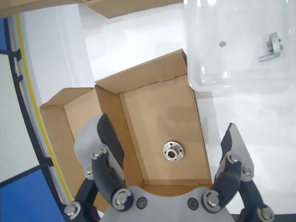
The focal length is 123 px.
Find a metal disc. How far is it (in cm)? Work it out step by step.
Position in the image: (173, 150)
Opposite edges: (173, 141), (173, 161)
Size in the image = 161 − 141 = 20 px
Real size ≈ 4.8 cm
Depth = focal length × real size / size in the image = 123 × 4.8 / 20 = 29.5 cm
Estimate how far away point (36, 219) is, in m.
1.096
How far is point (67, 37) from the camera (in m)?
0.932
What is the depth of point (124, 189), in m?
0.064
